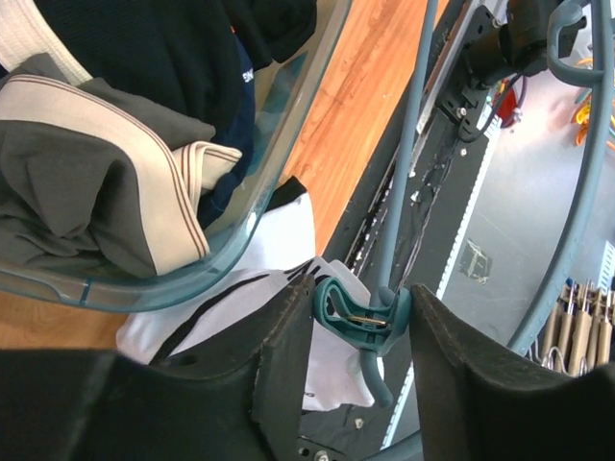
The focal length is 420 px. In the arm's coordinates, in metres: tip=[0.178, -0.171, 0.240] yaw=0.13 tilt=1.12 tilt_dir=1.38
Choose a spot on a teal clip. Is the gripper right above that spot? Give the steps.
Teal clip: at (363, 320)
Going straight down, the gripper lands at: (247, 289)
Offset right in the image ≈ -0.004 m
Offset up in the image ≈ -0.012 m
Image right, in the arm's axes = (cos(yaw), sin(yaw)) = (cos(0.13), sin(0.13)) = (0.992, 0.130)
Image up, in the arm's axes = (-sin(yaw), cos(yaw)) = (-0.130, 0.992)
Move = offset right × image right + offset up × image up = -0.004 × (0.992, 0.130) + (-0.012) × (-0.130, 0.992) = (-0.002, -0.012) m
New position = tip + move = (0.178, -0.171) + (-0.002, -0.012) = (0.176, -0.183) m
Length of the move = √((-0.002)² + (-0.012)²) = 0.012 m
Lined up (within 0.02 m)? 0.012 < 0.02, so yes
